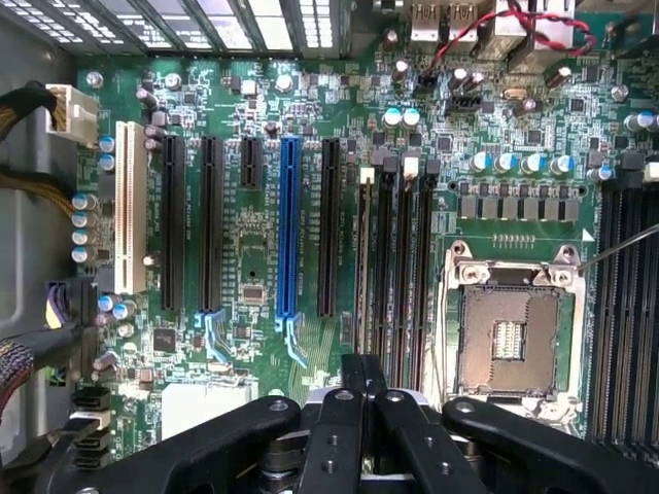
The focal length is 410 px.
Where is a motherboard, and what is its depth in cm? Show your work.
Location: (289, 215)
Edge pixels: (74, 249), (598, 224)
Size in pixels = √((598 - 74)² + (249 - 224)²) = 525 px
True size ≈ 27.2 cm
Depth = focal length × true size / size in pixels = 410 × 27.2 / 525 = 21.2 cm
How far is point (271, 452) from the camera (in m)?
0.10
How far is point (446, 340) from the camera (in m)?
0.21
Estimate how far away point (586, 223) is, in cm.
20.8
